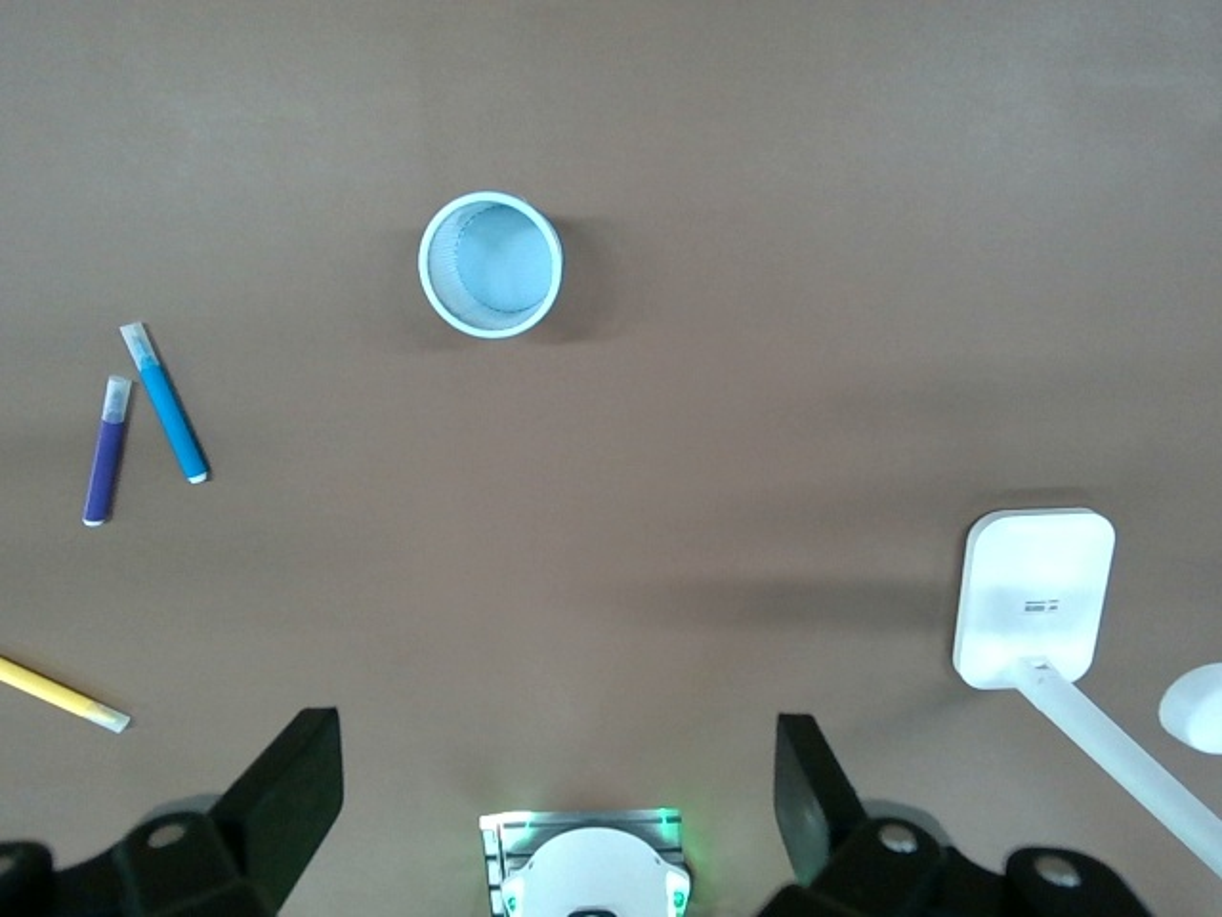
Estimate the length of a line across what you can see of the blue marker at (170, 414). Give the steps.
Actual size ≈ 13.1 cm
Opposite edges: (131, 325), (200, 480)
Apparent size = √((200 - 131)² + (480 - 325)²) = 170 px
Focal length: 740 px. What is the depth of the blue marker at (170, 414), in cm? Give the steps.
Depth = focal length · actual size / apparent size = 740 · 13.1 / 170 = 57.0 cm
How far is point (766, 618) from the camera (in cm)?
64.9
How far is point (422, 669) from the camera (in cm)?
66.3
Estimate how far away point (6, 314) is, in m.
0.568
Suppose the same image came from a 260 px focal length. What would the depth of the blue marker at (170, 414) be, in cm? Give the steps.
Depth = focal length · actual size / apparent size = 260 · 13.1 / 170 = 20.0 cm
